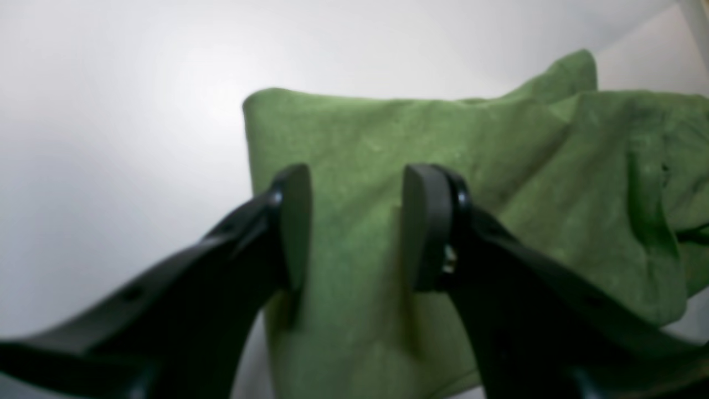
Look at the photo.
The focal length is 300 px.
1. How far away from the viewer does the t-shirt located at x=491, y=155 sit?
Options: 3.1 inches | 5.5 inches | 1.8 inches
5.5 inches
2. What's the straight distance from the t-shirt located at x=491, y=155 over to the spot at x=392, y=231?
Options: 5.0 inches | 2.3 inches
2.3 inches
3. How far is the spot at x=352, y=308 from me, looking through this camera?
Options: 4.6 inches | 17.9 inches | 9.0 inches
4.6 inches
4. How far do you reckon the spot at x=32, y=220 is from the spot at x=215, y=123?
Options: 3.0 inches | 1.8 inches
3.0 inches
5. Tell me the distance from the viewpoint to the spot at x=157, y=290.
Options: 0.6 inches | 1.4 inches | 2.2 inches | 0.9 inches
2.2 inches
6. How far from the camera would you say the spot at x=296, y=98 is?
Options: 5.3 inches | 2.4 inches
5.3 inches
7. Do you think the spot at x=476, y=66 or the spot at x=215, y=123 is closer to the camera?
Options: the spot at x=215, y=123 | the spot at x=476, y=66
the spot at x=215, y=123
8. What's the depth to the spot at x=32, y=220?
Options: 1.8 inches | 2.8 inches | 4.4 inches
4.4 inches
